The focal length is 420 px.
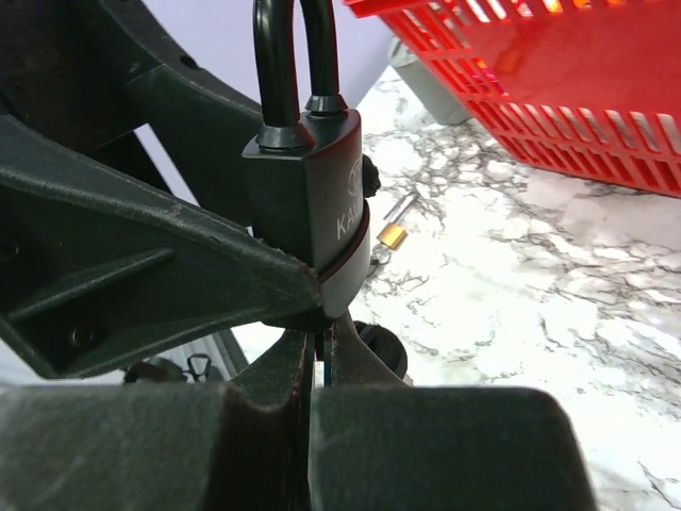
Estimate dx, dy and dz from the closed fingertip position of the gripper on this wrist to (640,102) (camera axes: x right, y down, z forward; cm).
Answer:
(17.2, -10.6, 8.2)

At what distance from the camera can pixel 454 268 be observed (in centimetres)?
41.7

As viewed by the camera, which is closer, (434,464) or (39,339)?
(434,464)

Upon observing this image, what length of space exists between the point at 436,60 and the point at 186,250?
11.56 inches

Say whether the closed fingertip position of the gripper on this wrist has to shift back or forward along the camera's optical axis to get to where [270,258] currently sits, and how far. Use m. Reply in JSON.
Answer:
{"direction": "back", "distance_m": 0.054}

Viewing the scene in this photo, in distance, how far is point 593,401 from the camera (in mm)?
278

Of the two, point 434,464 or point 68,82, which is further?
point 68,82

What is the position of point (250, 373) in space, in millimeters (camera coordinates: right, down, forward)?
(-19, 24, 85)

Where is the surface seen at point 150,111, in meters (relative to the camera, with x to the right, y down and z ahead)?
(-0.071, -0.054, 0.153)

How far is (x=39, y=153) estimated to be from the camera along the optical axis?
0.095m

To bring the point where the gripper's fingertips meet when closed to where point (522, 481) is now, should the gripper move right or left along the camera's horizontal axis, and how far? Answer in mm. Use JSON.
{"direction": "right", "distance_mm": 19}

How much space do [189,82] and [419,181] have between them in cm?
41.1

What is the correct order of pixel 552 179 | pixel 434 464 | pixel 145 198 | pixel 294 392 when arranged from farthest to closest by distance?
pixel 552 179 > pixel 145 198 > pixel 294 392 > pixel 434 464

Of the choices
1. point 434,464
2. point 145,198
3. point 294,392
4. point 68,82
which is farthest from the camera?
point 68,82

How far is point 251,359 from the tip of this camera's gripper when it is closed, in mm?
457

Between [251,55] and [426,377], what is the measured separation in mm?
574

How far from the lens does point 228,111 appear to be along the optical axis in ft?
0.477

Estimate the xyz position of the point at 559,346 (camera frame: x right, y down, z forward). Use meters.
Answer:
(0.162, 0.066, 0.311)

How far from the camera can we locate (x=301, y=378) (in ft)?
0.271

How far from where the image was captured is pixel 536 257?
0.362 meters

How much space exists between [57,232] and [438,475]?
10.8 cm

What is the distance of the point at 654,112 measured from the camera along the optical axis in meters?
0.231

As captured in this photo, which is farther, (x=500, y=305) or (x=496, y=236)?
(x=496, y=236)

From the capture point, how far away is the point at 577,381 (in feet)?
0.954

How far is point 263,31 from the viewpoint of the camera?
8.3 cm

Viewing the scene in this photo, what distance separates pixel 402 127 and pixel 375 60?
0.238 meters

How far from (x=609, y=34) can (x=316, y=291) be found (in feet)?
0.679
